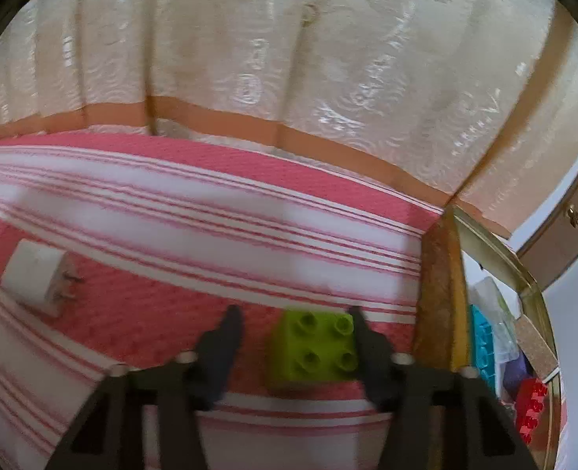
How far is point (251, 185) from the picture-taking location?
0.686 feet

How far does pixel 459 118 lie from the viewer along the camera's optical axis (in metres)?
0.217

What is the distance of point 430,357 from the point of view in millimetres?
117

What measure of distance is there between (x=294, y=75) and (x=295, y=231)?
158mm

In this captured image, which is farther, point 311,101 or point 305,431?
point 311,101

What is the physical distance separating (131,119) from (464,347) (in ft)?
1.149

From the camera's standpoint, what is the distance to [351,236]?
202 millimetres

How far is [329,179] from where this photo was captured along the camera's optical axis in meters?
0.257

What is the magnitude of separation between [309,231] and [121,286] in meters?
0.141

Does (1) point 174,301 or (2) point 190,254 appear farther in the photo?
(2) point 190,254

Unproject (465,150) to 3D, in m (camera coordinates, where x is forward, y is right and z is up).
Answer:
(0.242, 0.231, 0.116)

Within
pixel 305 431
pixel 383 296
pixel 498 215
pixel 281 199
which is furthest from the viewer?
pixel 498 215

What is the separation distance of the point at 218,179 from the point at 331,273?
123 millimetres

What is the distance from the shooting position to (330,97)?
0.713ft

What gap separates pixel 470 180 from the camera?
0.279m

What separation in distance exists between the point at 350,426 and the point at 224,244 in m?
0.137

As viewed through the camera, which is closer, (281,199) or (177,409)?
(177,409)

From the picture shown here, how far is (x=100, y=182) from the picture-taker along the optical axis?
6.28 inches

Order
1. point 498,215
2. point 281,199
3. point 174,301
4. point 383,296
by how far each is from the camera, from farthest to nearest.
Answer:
1. point 498,215
2. point 281,199
3. point 383,296
4. point 174,301

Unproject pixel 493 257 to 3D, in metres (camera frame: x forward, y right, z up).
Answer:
(0.217, 0.250, -0.023)

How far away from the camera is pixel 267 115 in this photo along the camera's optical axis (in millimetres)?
228

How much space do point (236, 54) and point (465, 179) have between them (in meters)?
0.331

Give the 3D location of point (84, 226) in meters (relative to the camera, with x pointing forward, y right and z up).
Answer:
(0.128, -0.148, 0.009)
